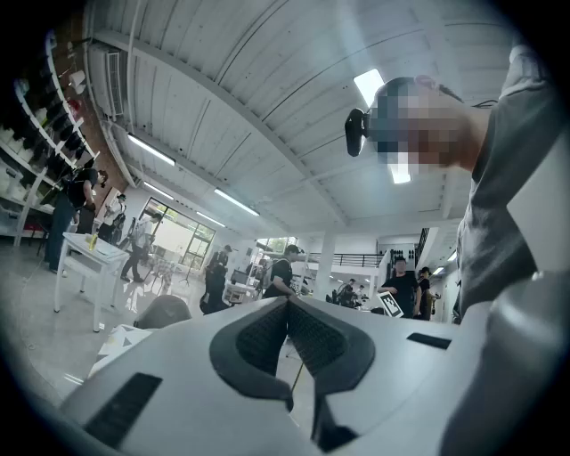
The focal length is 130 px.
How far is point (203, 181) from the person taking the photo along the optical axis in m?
2.722

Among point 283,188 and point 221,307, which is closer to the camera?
point 221,307

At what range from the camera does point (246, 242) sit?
16.341 feet

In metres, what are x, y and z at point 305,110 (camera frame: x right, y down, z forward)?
(0.241, -1.333, 1.222)

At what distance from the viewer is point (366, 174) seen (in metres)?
1.770

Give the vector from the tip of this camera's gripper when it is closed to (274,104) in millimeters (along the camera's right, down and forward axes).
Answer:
(-122, -1496, 1120)

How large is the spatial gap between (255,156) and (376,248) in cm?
754.5

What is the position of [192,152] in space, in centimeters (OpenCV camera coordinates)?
(-188.2, -155.9, 222.6)

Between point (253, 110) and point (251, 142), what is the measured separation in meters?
0.528

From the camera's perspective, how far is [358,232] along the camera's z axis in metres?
2.744

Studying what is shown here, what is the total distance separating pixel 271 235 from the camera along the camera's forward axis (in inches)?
173.90

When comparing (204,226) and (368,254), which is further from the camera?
(368,254)

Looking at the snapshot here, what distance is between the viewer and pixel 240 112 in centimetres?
125.6

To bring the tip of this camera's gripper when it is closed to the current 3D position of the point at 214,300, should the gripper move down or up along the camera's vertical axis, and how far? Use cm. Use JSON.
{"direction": "down", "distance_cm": 108.0}

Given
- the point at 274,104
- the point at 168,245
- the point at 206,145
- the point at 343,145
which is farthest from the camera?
the point at 168,245

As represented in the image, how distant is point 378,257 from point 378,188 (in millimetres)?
6005

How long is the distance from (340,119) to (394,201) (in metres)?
1.790

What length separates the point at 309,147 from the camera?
5.485ft

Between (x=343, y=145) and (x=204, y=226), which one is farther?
(x=204, y=226)

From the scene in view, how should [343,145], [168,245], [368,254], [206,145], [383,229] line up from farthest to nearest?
[368,254] > [168,245] > [383,229] > [206,145] > [343,145]

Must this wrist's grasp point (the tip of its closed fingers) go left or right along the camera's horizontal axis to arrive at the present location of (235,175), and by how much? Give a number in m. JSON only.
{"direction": "left", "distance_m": 1.042}

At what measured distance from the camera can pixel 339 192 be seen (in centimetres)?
231.6

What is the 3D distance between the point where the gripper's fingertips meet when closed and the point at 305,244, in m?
4.754

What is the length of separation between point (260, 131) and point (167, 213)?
5.241m

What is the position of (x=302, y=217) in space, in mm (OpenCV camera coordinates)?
(477, -290, 3571)

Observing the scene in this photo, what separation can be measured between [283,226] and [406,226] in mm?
3176

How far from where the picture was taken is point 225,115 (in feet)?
4.744
